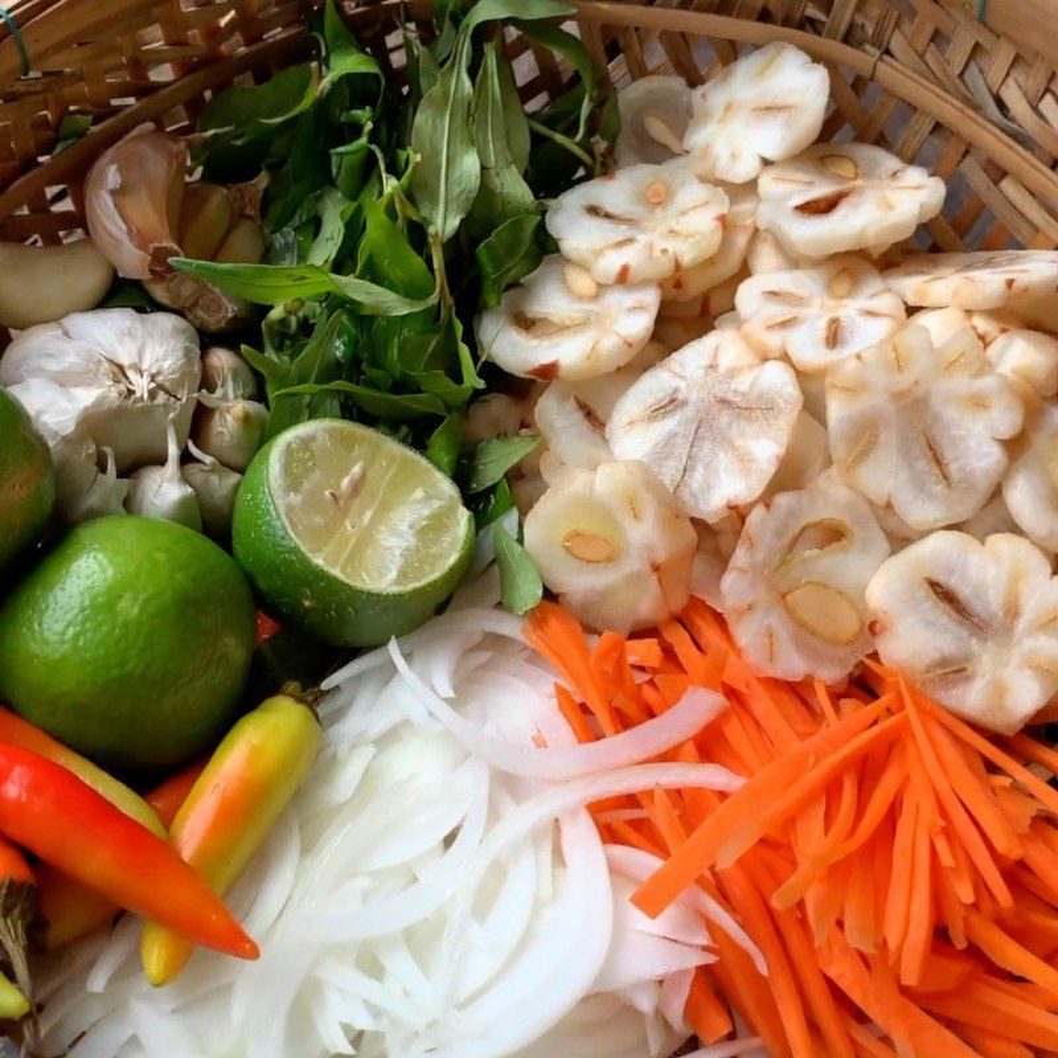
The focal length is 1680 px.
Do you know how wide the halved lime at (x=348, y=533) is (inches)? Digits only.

1.7

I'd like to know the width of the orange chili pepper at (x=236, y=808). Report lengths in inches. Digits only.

0.6

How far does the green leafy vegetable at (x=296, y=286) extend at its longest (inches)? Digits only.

2.0

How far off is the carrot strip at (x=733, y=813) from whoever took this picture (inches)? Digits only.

11.1

